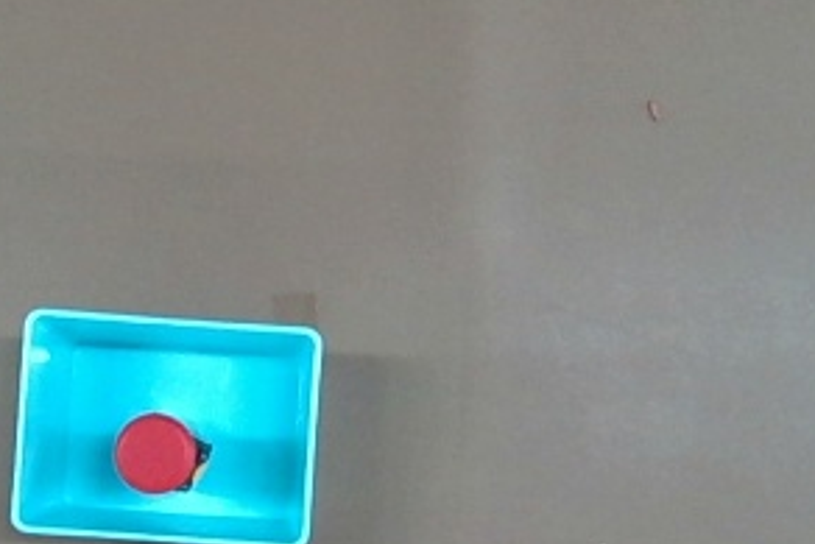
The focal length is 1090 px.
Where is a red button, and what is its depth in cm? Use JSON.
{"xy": [154, 453], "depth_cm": 48.0}
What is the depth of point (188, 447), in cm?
48.8
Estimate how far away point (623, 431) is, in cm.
59.5
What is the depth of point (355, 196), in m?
0.593
